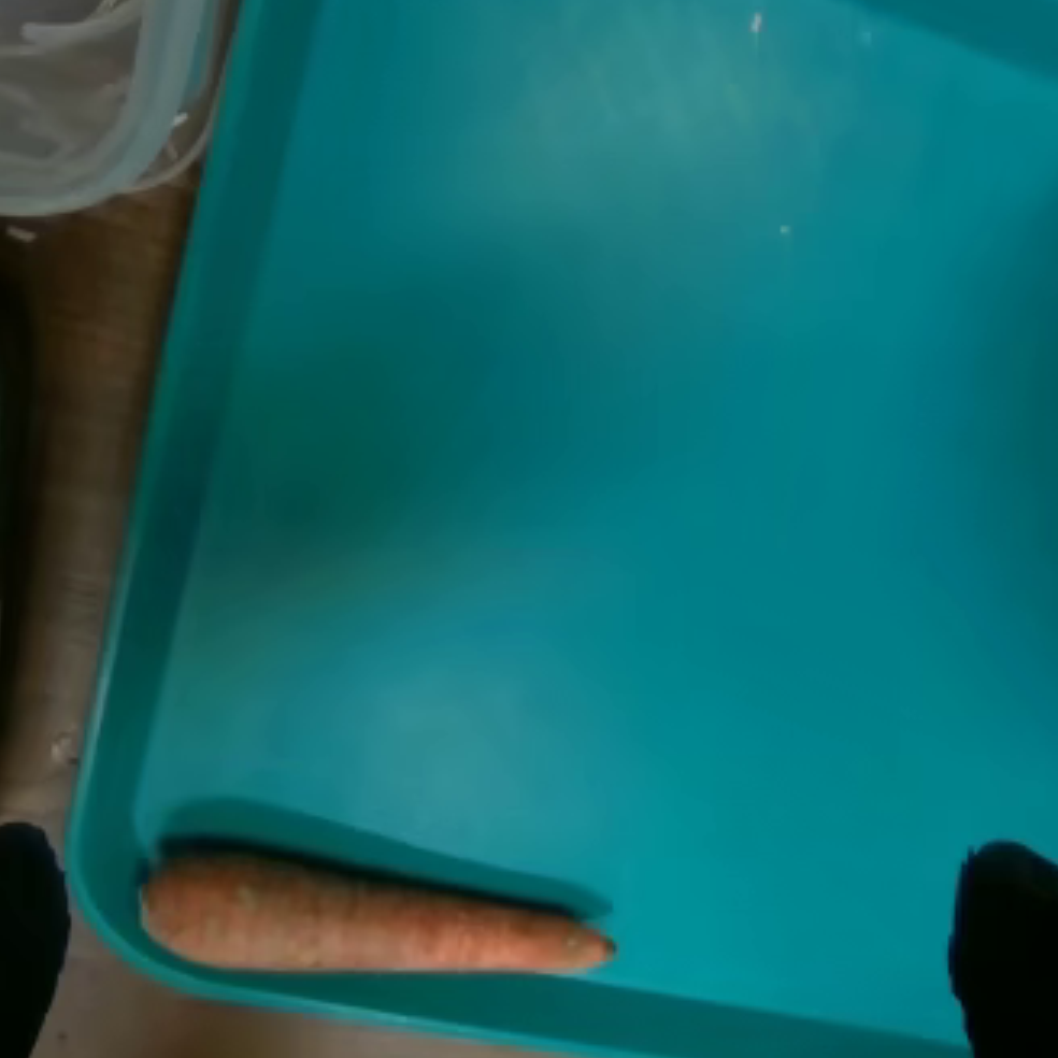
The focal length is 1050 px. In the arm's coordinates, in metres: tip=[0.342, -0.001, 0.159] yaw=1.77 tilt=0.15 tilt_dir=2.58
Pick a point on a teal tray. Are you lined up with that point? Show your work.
Teal tray: pixel (843, 449)
Where the gripper would land: (438, 419)
Error right in the image ≈ 0.100 m
Error up in the image ≈ -0.009 m
Image right, in the arm's axes = (cos(yaw), sin(yaw)) = (cos(1.77), sin(1.77)) = (-0.198, 0.980)
Image up, in the arm's axes = (-sin(yaw), cos(yaw)) = (-0.980, -0.198)
Move = error right × image right + error up × image up = 0.100 × (-0.198, 0.980) + (-0.009) × (-0.980, -0.198) = (-0.011, 0.100) m
Target = tip + move = (0.342, -0.001) + (-0.011, 0.100) = (0.331, 0.099) m
Distance to move = √((-0.011)² + 0.100²) = 0.101 m
Lined up (within 0.02 m)? 0.101 ≥ 0.02, so no
